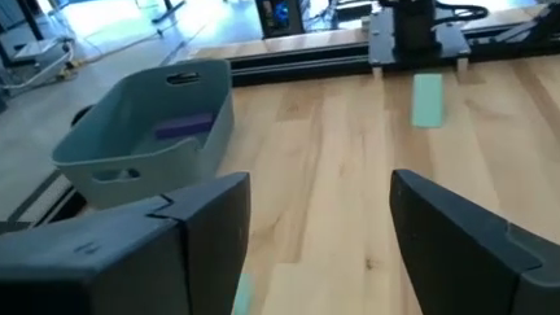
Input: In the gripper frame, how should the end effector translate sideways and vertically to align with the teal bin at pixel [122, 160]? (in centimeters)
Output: left 14.3 and down 9.8
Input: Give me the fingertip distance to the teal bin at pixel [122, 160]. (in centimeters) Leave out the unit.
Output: 28.2
